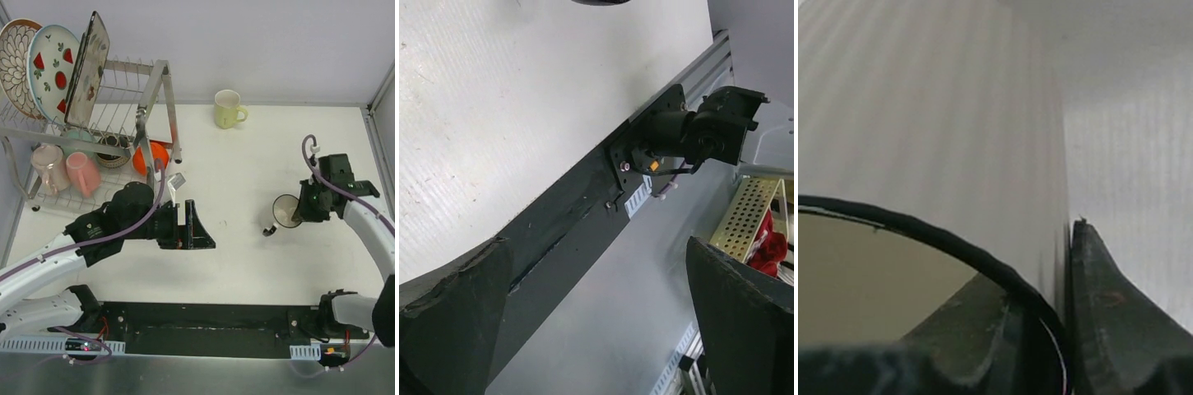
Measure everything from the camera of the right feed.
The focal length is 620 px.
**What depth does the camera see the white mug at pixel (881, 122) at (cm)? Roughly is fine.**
11

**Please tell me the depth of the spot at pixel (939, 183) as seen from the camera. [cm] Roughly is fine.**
10

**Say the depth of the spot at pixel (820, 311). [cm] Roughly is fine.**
15

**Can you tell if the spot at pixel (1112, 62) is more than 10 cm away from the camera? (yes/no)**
yes

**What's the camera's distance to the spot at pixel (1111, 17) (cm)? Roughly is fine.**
20

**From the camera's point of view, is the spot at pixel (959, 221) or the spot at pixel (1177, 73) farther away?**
spot at pixel (1177, 73)

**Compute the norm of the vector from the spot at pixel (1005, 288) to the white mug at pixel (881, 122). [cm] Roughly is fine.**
4

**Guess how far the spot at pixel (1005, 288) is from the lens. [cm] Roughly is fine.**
10

